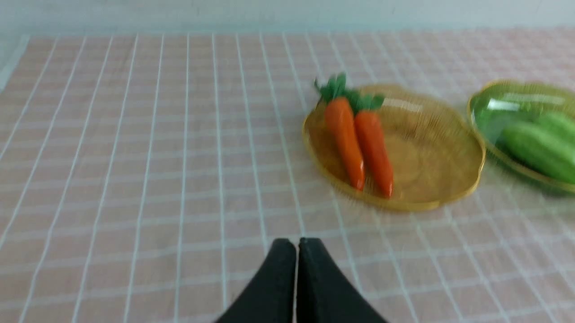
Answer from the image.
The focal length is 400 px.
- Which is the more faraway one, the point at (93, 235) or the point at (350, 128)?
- the point at (350, 128)
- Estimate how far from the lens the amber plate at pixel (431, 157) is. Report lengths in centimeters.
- 41.8cm
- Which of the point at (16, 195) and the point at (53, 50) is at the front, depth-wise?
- the point at (16, 195)
